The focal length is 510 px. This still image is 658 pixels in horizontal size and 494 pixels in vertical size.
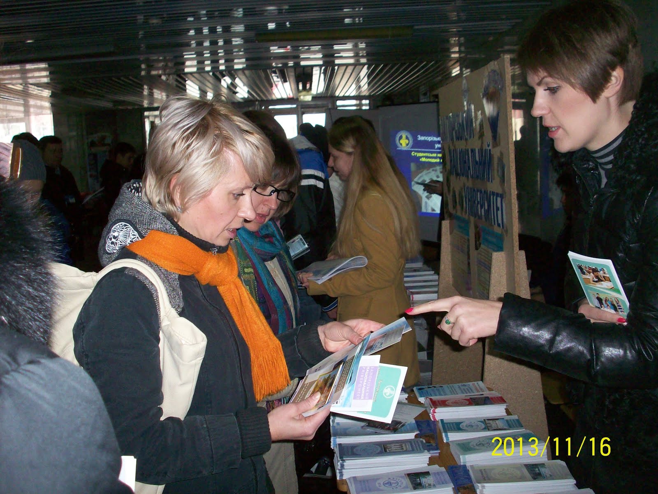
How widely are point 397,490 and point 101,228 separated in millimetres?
8872

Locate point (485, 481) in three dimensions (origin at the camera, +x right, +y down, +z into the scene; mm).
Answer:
(467, 698, 1522)

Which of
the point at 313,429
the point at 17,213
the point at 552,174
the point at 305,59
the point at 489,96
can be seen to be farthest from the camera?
the point at 305,59

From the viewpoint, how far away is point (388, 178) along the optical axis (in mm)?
2891

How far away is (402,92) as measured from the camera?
40.6ft

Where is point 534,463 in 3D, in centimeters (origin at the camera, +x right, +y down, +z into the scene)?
(65, 68, 161)

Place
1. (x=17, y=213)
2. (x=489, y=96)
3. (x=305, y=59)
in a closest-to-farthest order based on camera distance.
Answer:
(x=17, y=213)
(x=489, y=96)
(x=305, y=59)

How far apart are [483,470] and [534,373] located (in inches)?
25.4

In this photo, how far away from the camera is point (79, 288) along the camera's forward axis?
118cm

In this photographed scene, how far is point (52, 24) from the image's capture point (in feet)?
14.9

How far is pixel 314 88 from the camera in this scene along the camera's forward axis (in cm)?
1116

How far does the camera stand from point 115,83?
339 inches

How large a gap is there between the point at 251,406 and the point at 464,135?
1.70 meters

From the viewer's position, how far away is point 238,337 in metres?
1.38

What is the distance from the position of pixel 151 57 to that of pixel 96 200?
4361mm

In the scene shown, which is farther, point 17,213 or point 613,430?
point 613,430

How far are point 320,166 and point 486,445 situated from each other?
2351 millimetres

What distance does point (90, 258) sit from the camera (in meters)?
10.0

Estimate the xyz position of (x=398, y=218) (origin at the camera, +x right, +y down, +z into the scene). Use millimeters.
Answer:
(386, -158, 2820)

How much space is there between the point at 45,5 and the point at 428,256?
14.7ft

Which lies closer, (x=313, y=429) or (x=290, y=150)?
(x=313, y=429)

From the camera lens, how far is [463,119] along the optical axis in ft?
8.02

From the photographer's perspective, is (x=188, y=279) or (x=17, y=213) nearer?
(x=17, y=213)
